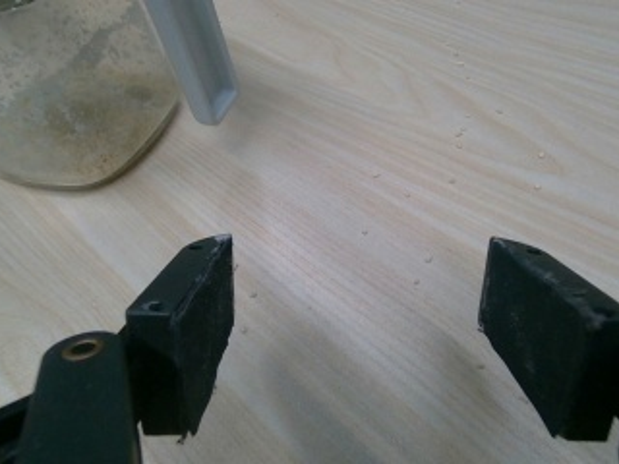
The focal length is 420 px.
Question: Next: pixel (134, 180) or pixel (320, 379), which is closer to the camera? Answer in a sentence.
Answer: Pixel (320, 379) is closer.

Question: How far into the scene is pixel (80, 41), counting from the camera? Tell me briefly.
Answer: Depth: 12.8 centimeters.

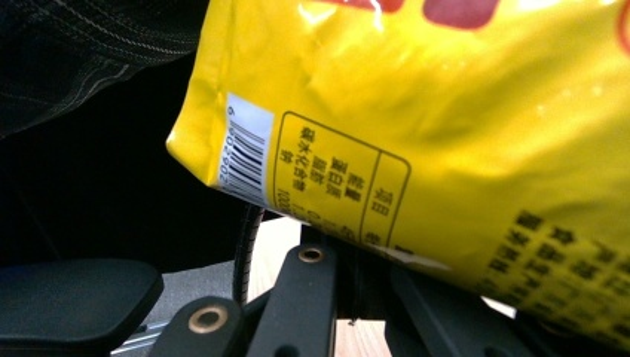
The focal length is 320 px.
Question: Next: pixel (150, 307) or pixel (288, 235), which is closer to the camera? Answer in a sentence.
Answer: Pixel (150, 307) is closer.

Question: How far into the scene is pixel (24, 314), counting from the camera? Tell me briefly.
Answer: Depth: 24.5 centimeters.

